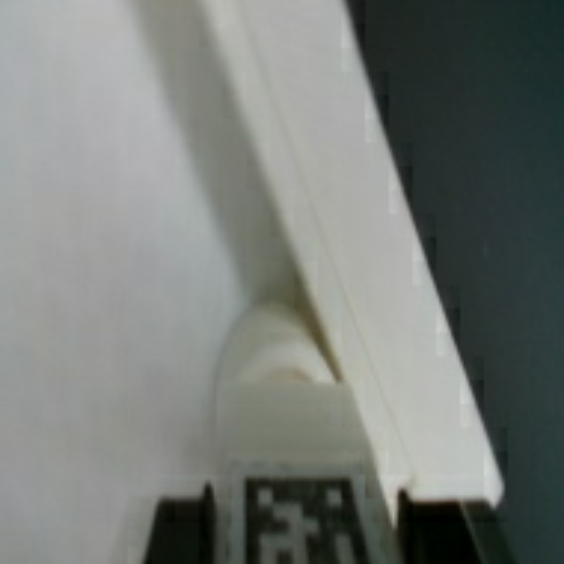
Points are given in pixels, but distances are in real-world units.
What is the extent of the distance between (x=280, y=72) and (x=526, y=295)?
0.104m

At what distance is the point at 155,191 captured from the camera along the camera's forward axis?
0.132m

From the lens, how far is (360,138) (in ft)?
0.380

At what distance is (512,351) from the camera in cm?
16.4

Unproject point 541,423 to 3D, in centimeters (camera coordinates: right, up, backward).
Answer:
(9.3, -2.8, -17.0)

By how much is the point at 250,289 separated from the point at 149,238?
0.030 meters

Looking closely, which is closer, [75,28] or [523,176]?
[75,28]

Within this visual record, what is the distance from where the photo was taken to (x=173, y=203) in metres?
0.134

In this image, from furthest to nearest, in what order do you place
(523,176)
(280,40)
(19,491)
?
(523,176) → (19,491) → (280,40)

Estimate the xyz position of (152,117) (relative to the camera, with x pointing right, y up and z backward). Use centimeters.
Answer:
(-3.6, 2.6, -13.0)

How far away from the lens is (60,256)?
0.129 meters

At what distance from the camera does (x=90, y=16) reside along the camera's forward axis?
0.124 meters

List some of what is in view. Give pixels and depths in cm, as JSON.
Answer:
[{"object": "round socket", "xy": [283, 354], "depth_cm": 12.9}, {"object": "tray", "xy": [57, 280], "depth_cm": 13.0}]

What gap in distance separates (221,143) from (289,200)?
0.030 m

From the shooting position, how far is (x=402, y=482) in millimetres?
129

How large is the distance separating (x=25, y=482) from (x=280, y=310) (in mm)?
78

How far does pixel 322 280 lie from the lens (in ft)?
0.388

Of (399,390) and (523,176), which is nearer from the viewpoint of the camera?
(399,390)
